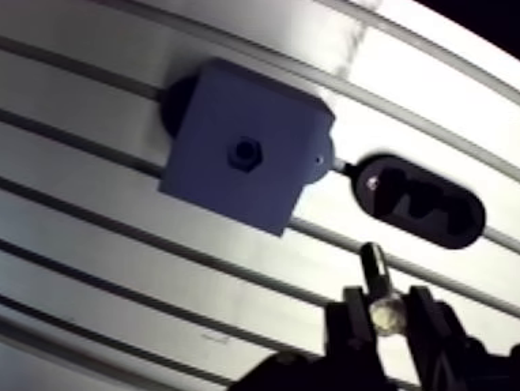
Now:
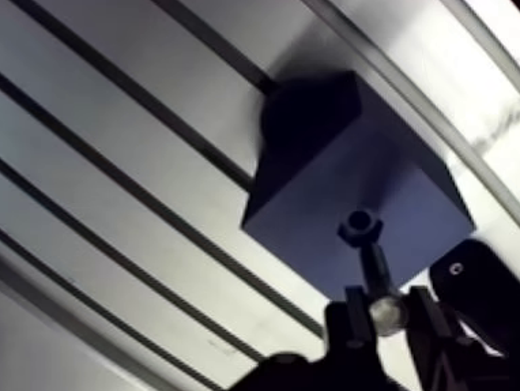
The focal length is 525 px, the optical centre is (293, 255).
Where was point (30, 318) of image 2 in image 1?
[50, 367]
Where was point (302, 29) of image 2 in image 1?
[170, 44]
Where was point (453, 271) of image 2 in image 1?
[372, 187]
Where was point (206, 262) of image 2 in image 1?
[171, 260]
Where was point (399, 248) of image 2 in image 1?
[284, 160]
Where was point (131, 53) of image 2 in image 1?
[57, 111]
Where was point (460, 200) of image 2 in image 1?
[325, 109]
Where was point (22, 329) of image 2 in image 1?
[47, 381]
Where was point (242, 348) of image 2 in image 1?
[234, 333]
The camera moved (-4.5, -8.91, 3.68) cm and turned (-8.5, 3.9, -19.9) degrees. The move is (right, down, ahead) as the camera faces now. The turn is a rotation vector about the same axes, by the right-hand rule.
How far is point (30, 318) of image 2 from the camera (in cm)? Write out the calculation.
In image 1: (50, 367)
Lens distortion: too large to triangulate
Depth by eye ≈ 34.7 cm
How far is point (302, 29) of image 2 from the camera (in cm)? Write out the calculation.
In image 1: (170, 44)
Lens distortion: too large to triangulate
Depth by eye ≈ 24.3 cm
